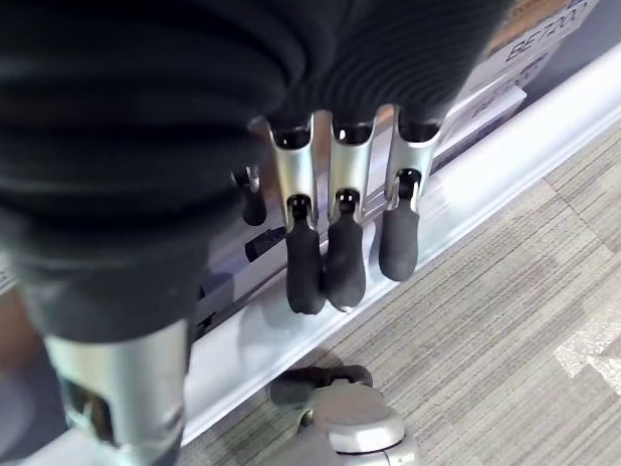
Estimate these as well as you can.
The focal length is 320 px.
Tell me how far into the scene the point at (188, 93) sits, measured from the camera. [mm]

Approx. 44 mm.

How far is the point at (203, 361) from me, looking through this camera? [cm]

Approx. 14.2 cm.

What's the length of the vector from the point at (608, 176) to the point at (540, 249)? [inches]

Approx. 9.9 in.

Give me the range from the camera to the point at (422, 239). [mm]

Approx. 164 mm.

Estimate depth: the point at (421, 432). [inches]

Approx. 24.2 in.

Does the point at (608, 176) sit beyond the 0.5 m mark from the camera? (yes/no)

Yes.

